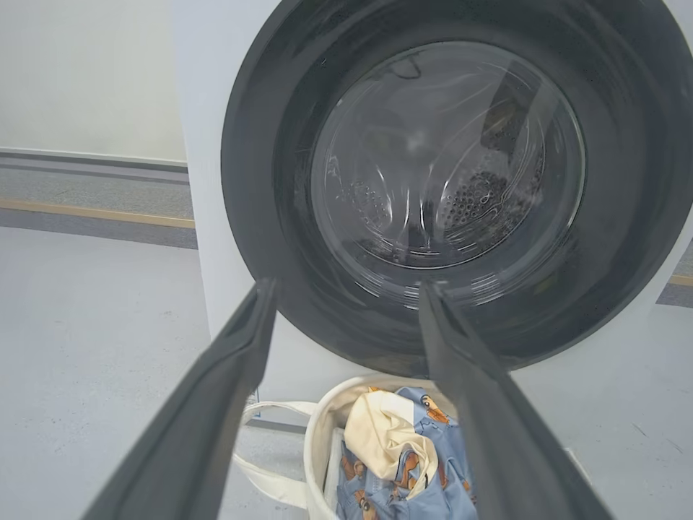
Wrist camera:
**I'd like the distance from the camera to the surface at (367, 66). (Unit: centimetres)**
35.3 centimeters.

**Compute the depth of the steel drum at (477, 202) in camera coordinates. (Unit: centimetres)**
43.0 centimeters.

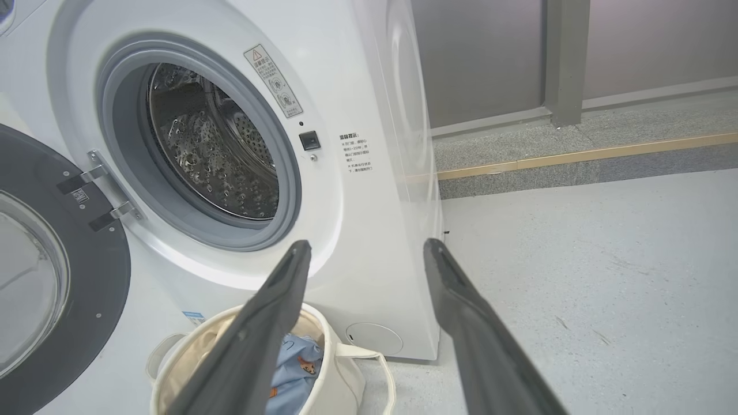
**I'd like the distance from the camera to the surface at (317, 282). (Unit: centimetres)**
50.0 centimeters.

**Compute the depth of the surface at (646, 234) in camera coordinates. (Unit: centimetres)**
70.9 centimeters.

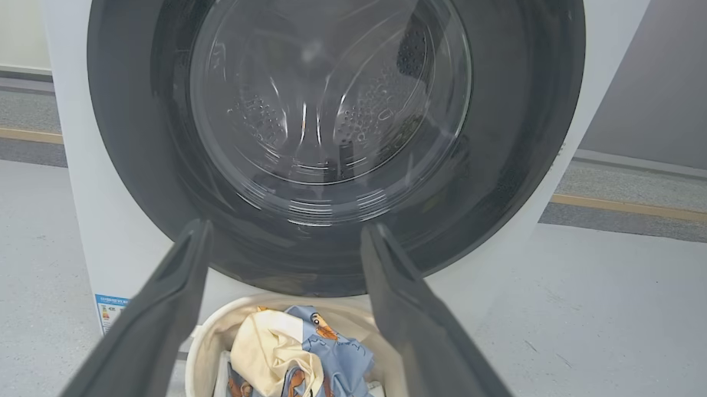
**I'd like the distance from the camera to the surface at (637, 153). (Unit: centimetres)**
169.1 centimeters.

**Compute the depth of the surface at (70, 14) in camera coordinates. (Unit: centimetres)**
32.0 centimeters.

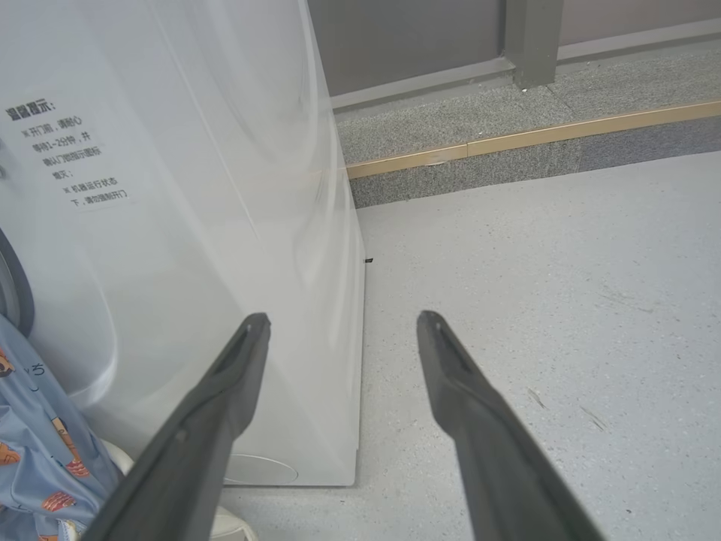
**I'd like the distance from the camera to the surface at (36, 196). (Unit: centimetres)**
19.5 centimeters.

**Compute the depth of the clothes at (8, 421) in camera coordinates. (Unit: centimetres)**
28.6 centimeters.

